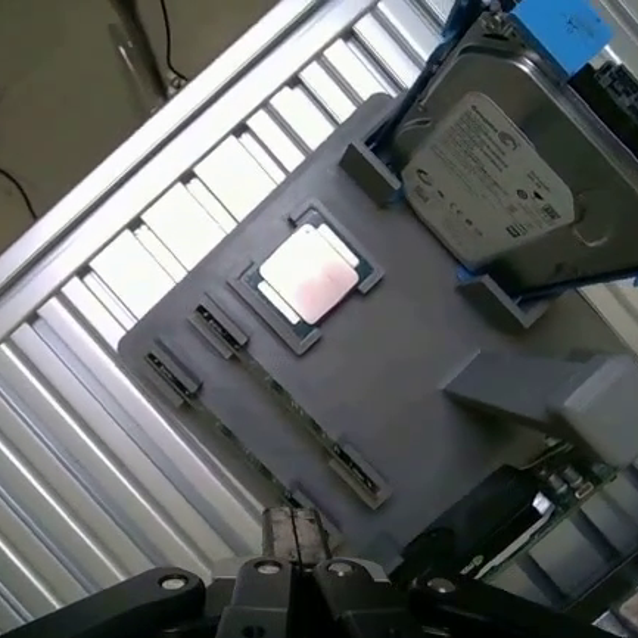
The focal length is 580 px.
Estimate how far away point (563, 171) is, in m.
0.19
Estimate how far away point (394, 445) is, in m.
0.32
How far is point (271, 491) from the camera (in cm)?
32.7
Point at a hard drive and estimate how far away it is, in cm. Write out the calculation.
Location: (550, 177)
Opposite edges: (443, 58), (636, 267)
Apparent size = √((636 − 443)² + (267 − 58)²) = 284 px
Real size ≈ 10.0 cm
Depth = focal length × real size ÷ apparent size = 580 × 10.0 ÷ 284 = 20.4 cm
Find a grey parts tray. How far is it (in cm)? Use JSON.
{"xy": [330, 401], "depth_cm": 32.1}
